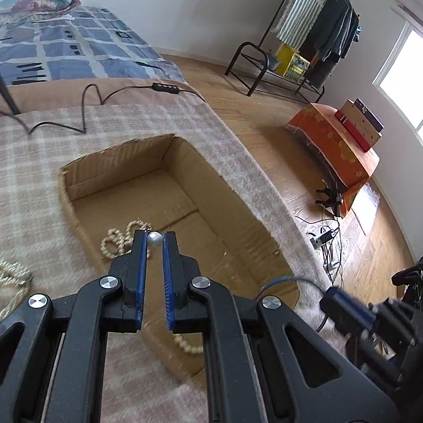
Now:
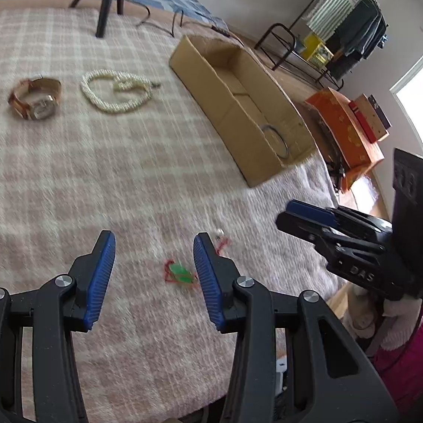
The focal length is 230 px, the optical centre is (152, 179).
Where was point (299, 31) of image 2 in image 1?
[270, 45]
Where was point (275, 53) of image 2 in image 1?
[249, 74]
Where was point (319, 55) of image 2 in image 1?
[295, 67]
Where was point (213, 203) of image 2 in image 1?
[122, 419]
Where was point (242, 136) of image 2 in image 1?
[156, 348]
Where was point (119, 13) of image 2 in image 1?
[15, 111]
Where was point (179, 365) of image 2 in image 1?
out of view
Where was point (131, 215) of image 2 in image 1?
out of view
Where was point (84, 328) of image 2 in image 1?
on the gripper
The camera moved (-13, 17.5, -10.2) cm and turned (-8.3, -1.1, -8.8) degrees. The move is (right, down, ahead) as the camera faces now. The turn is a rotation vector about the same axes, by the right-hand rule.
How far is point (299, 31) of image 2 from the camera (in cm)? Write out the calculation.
Same point in image 1: (270, 45)
Lens distortion: too large to triangulate
Depth ≈ 155.0 cm
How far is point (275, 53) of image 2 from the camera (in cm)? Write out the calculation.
Same point in image 1: (249, 74)
Lens distortion: too large to triangulate
Depth ≈ 190.7 cm
